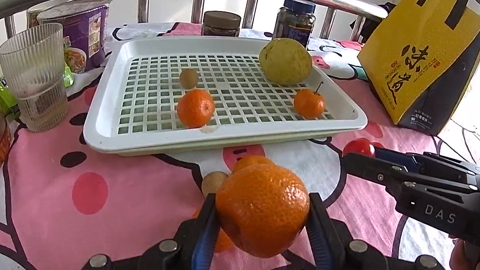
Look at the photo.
In the frame, the bag located at column 420, row 60 relative to the tray located at column 131, row 119 is on the right.
To place the bag located at column 420, row 60 at the tangerine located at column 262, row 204, the robot would have to move it horizontally to the left in the image.
toward the bag located at column 420, row 60, the camera-relative depth direction for the tangerine: farther
Looking at the image, the bag located at column 420, row 60 is positioned relative to the tray located at column 131, row 119 in this vertical direction: up.
The way the bag located at column 420, row 60 must go, vertically in the frame, to land at the tangerine is down.
toward the tray located at column 131, row 119, the camera-relative depth direction for the tangerine: farther
